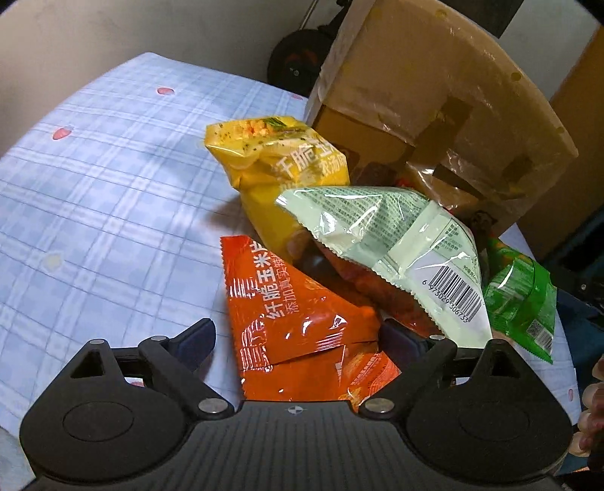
Q: How do point column 137, row 108 and point column 88, row 249 compare, which is closer to the camera?
A: point column 88, row 249
Q: what depth is point column 203, row 191 at
Report lengths in cm. Leave out the unit.
A: 24.5
Q: camera to point column 130, row 135 distance pls
Report lengths in cm. Leave out the unit.
A: 25.2
Q: Could you estimate how far point column 466, row 89 is from the camera in cm? Leave out the unit.
A: 18.0
Q: Find the distance between point column 455, row 179 and the camera. Report lengths in cm. Leave out the unit.
A: 24.5
Q: the depth at point column 536, row 218 in cm? Leave out the unit.
A: 56.6
Q: Point column 466, row 89 is how far from point column 130, row 135 in cm? Leave out the unit.
A: 33.9
